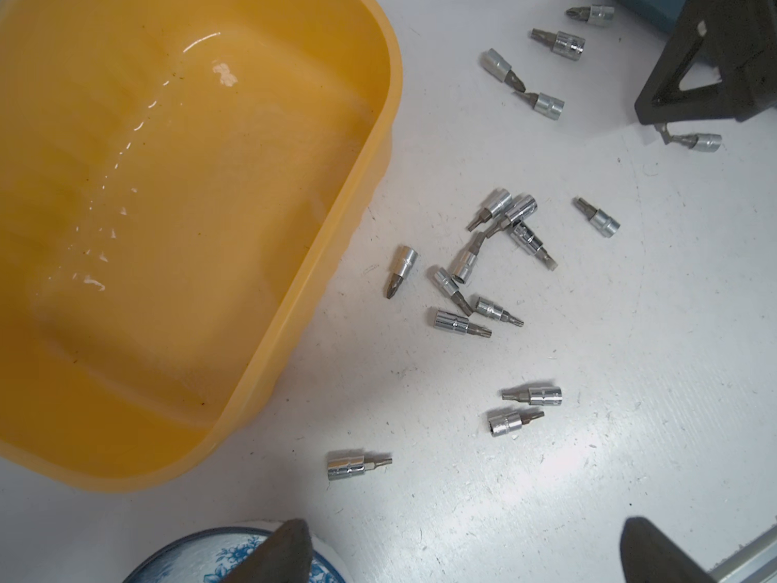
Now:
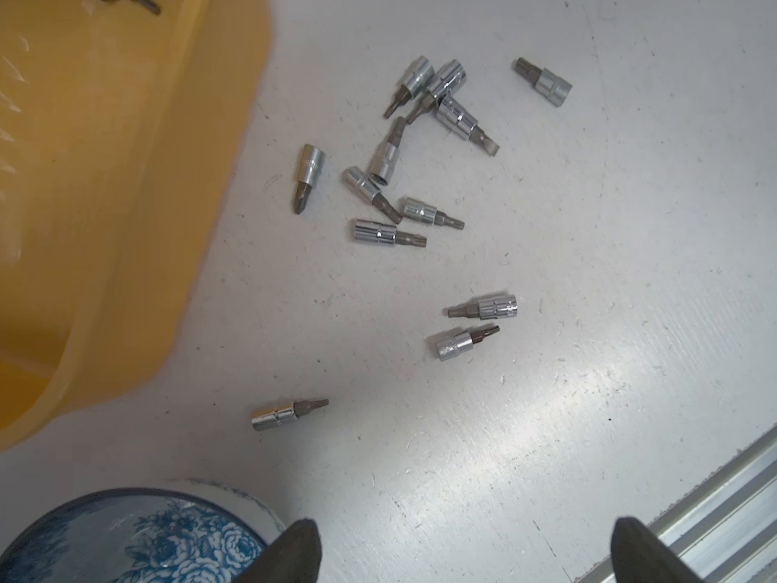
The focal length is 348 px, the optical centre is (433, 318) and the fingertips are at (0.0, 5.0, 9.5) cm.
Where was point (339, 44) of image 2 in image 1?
[438, 169]
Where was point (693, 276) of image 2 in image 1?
[708, 386]
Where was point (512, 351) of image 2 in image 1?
[552, 434]
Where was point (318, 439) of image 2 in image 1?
[378, 492]
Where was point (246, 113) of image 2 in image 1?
[360, 215]
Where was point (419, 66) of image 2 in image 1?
[501, 196]
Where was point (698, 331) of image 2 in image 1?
[709, 434]
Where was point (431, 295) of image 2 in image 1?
[489, 378]
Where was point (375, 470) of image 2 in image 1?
[422, 527]
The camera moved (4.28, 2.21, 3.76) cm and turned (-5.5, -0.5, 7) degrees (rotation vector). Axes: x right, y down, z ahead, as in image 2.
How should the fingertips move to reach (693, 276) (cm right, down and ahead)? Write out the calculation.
In image 1: (708, 386)
Lens distortion: small, but non-square pixels can throw off triangulation
Estimated depth ≈ 20.8 cm
Right of the camera = (x - centre x) · depth / focal length = (693 - 433) · 20.8 / 348 = 15.5 cm
Down from the camera = (y - centre y) · depth / focal length = (276 - 318) · 20.8 / 348 = -2.5 cm
Offset = (right, down, depth) - fingertips = (15.5, -2.5, 20.8) - (0.0, 5.0, 9.5) = (15.5, -7.5, 11.3) cm
Between the fingers? no
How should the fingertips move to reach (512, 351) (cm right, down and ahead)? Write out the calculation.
In image 1: (552, 434)
Lens distortion: small
Corrected for the turn = (552, 434) rotated by (5.5, 0.5, -7) degrees = (563, 383)
Shift in x = 563 - 512 = 51 px
Pixels from centre = 563 - 433 = 130 px
Depth = (focal length · move right - pixels from centre · move ahead) / shift = (348 · 4.28 - 130 · 3.76) / 51 = (1489.44 - 488.8) / 51 = 1000.64 / 51 = 19.6 cm
Right of the camera ≈ 4.5 cm
Down from the camera ≈ 1.7 cm
Offset = (right, down, depth) - fingertips = (4.5, 1.7, 19.6) - (0.0, 5.0, 9.5) = (4.5, -3.3, 10.1) cm
Between the fingers? no
